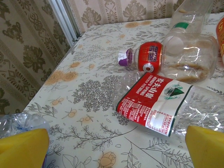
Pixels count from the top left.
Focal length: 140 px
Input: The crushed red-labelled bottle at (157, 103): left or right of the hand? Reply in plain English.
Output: Compared with the jaws, the crushed red-labelled bottle at (157, 103) is off to the right.
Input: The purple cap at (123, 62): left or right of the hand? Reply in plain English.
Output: Compared with the jaws, the purple cap at (123, 62) is off to the right.
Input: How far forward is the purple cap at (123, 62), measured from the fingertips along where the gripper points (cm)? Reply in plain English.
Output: The along-axis distance from the fingertips to the purple cap at (123, 62) works out to 16.8 cm.
